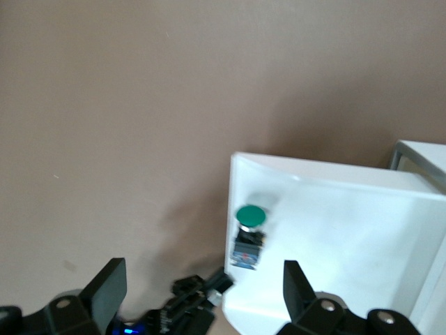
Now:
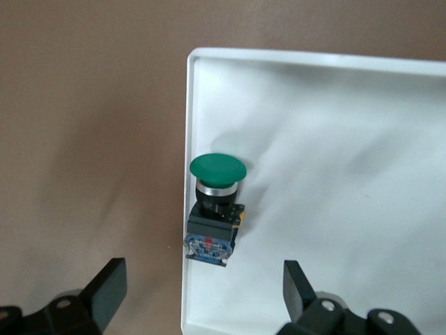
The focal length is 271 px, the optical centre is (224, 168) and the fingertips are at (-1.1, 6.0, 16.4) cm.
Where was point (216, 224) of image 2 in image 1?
[250, 246]
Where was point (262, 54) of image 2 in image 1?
[273, 157]
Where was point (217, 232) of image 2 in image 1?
[250, 251]
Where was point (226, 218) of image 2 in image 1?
[255, 242]
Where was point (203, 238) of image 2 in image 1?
[242, 254]
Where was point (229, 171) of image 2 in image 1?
[257, 217]
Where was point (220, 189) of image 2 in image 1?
[253, 228]
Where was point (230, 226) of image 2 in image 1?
[257, 247]
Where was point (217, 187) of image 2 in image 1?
[251, 227]
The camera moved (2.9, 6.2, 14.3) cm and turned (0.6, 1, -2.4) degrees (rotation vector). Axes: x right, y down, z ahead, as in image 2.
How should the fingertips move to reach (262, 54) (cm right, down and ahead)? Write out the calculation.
In image 1: (273, 157)
Lens distortion: small
Without the rotation = (273, 157) rotated by (-0.6, -1, 2.4) degrees = (268, 162)
Parallax in y = 162 - 54 = 108 px
Pixels from centre = 162 - 168 = -6 px
Depth = (focal length * move down - pixels from centre * move ahead) / parallax = (271 * 6.2 - (-6) * 14.3) / 108 = (1680.2 - (-85.8)) / 108 = 1766 / 108 = 16.4 cm
Right of the camera = (x - centre x) * depth / focal length = (262 - 224) * 16.4 / 271 = 2.3 cm
Down from the camera = (y - centre y) * depth / focal length = (54 - 168) * 16.4 / 271 = -6.9 cm
Offset = (right, down, depth) - fingertips = (2.3, -6.9, 16.4) - (-1.1, 6.0, 16.4) = (3.4, -12.9, 0.0) cm
Is that point where the fingertips would close? no
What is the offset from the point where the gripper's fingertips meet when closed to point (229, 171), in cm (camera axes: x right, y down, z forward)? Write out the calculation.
In image 1: (257, 217)
Lens distortion: small
Without the rotation = (257, 217) rotated by (-0.6, -1, 2.4) degrees = (250, 221)
Parallax in y = 221 - 171 = 50 px
Pixels from centre = 221 - 168 = 53 px
Depth = (focal length * move down - pixels from centre * move ahead) / parallax = (271 * 6.2 - 53 * 14.3) / 50 = (1680.2 - 757.9) / 50 = 922.3 / 50 = 18.4 cm
Right of the camera = (x - centre x) * depth / focal length = (229 - 224) * 18.4 / 271 = 0.3 cm
Down from the camera = (y - centre y) * depth / focal length = (171 - 168) * 18.4 / 271 = 0.2 cm
Offset = (right, down, depth) - fingertips = (0.3, 0.2, 18.4) - (-1.1, 6.0, 16.4) = (1.4, -5.8, 2.0) cm
Is that point where the fingertips would close? no
